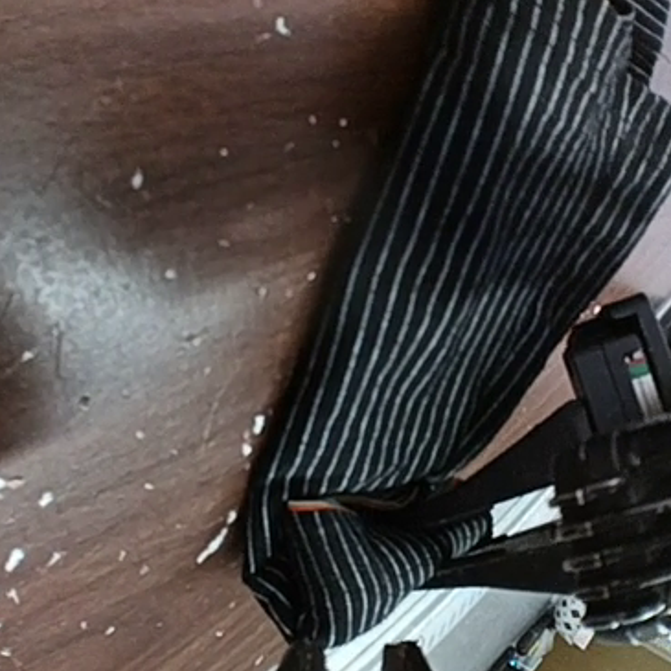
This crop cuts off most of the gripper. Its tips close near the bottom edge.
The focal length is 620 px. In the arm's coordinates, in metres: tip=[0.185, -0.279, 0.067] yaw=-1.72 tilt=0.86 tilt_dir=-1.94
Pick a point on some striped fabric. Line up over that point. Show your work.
Striped fabric: at (539, 157)
Where the gripper would land: (144, 479)
Offset right in the image ≈ 0.114 m
Offset up in the image ≈ 0.050 m
Image right, in the arm's axes = (cos(yaw), sin(yaw)) = (cos(-1.72), sin(-1.72)) = (-0.149, -0.989)
Image up, in the arm's axes = (-sin(yaw), cos(yaw)) = (0.989, -0.149)
Move = offset right · image right + offset up · image up = 0.114 · (-0.149, -0.989) + 0.050 · (0.989, -0.149) = (0.032, -0.120) m
Goal = tip + move = (0.185, -0.279) + (0.032, -0.120) = (0.217, -0.399) m
Distance to move = √(0.032² + (-0.120)²) = 0.124 m
Lined up before the move (within 0.02 m)? 0.124 ≥ 0.02, so no
